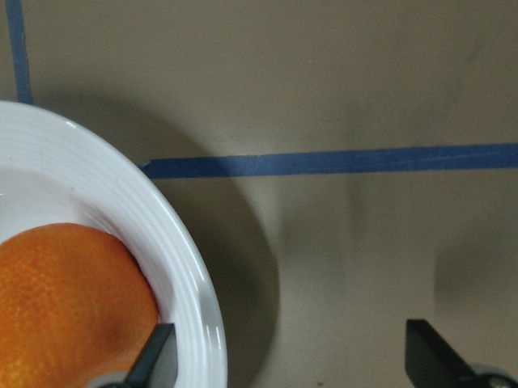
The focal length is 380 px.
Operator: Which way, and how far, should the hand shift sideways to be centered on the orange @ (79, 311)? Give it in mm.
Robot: 80 millimetres left
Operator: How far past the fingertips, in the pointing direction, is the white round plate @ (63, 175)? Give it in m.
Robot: 0.016 metres
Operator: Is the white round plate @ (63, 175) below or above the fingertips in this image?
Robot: above
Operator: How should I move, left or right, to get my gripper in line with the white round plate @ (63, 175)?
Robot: left
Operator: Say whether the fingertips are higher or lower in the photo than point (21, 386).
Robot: higher
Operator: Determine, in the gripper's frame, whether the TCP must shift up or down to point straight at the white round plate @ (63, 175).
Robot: up
